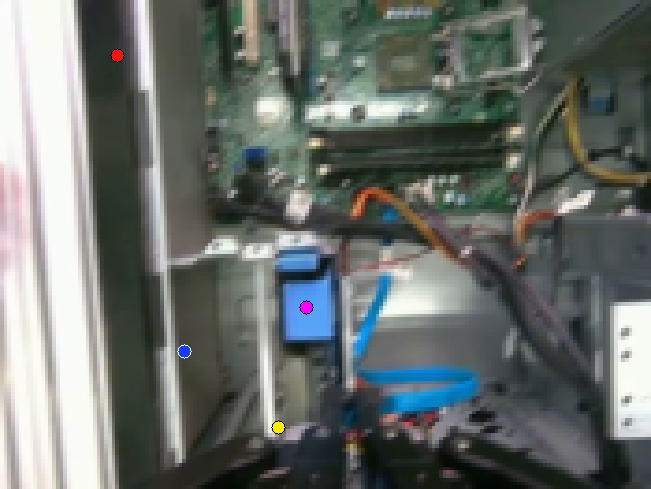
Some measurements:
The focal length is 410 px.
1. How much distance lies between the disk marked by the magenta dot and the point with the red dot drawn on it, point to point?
About 130 millimeters.
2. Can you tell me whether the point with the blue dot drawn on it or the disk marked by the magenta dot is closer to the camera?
Closer: the disk marked by the magenta dot
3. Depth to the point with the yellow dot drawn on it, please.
189 millimeters, roughly.
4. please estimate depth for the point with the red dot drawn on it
The point with the red dot drawn on it sits about 161 millimeters away.
